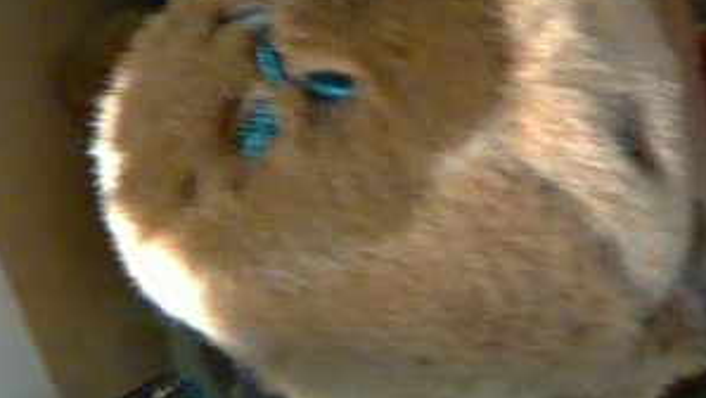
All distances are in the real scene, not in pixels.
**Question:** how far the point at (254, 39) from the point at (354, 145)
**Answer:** 0.6 inches.

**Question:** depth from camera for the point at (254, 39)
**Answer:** 3.1 inches.

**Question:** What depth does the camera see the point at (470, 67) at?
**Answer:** 2.9 inches.

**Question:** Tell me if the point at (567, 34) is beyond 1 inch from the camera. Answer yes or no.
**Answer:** Yes.

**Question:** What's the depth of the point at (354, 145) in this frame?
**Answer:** 3.0 inches.

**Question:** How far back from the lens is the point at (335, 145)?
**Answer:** 3.0 inches.

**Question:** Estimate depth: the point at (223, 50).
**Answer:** 3.2 inches.

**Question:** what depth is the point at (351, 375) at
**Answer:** 3.2 inches.

